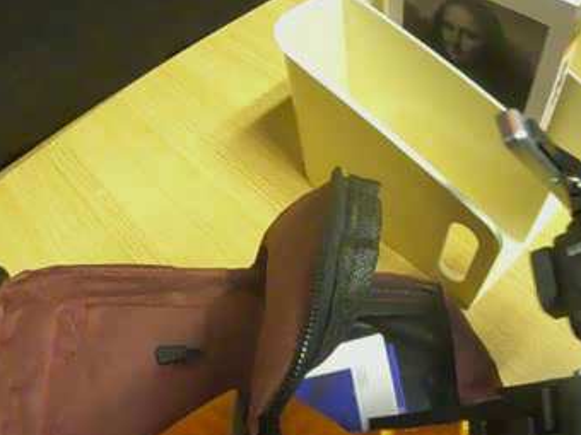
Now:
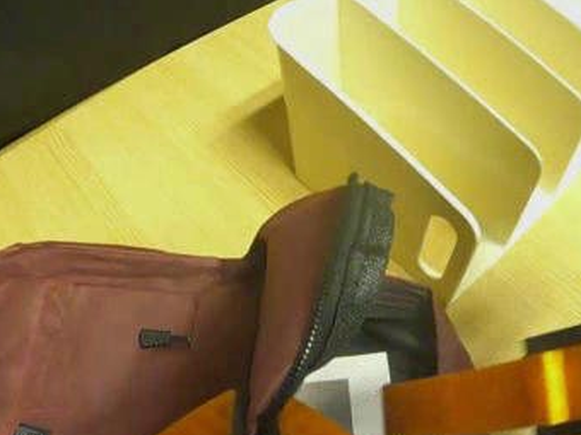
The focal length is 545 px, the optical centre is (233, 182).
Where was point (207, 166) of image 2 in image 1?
[214, 173]
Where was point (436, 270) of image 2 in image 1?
[457, 273]
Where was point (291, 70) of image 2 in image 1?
[296, 73]
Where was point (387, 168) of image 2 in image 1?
[394, 168]
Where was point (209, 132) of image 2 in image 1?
[215, 138]
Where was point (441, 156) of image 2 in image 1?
[450, 153]
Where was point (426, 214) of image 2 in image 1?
[444, 219]
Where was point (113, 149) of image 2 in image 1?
[120, 162]
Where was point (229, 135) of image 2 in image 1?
[236, 141]
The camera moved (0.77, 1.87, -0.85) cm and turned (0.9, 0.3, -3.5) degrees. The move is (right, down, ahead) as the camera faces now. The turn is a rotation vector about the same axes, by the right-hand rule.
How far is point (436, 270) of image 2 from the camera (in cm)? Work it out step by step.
Match in image 1: (457, 273)
Lens distortion: too large to triangulate
Depth ~ 41.6 cm
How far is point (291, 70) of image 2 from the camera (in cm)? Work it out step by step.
Match in image 1: (296, 73)
Lens distortion: too large to triangulate
Depth ~ 41.2 cm
